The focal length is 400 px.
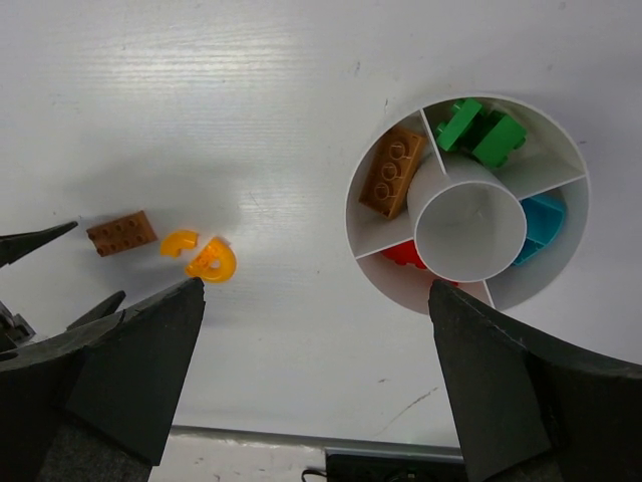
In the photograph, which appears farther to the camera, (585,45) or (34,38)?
(34,38)

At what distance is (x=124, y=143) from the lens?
1.171 feet

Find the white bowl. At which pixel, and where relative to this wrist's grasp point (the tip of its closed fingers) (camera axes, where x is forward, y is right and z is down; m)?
(470, 231), offset (0.141, 0.110, -0.024)

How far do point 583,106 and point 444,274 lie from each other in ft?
0.604

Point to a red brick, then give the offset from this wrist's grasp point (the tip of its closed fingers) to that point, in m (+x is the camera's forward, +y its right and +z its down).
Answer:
(406,256), offset (0.148, 0.064, -0.005)

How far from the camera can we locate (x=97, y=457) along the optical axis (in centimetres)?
8.4

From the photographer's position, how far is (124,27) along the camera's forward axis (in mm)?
318

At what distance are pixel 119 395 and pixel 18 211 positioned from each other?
1.365 feet

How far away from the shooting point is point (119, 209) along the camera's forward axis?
15.14 inches

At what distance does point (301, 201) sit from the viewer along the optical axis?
356 mm

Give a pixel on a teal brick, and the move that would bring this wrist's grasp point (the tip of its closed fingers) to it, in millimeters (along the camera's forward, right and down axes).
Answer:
[542,226], offset (112, 148, -27)

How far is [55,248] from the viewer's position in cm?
41.3

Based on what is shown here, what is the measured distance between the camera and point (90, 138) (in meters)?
0.360

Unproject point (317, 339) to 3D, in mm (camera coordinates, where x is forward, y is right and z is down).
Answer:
(413, -12, 106)

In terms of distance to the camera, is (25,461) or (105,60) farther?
(105,60)

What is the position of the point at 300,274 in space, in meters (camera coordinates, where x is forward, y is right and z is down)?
(0.386, -0.028, 0.035)

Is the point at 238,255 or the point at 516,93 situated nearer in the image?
the point at 516,93

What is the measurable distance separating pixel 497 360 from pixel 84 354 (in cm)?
8.8

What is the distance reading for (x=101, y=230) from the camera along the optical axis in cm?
38.5

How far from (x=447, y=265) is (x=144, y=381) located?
18.7 cm
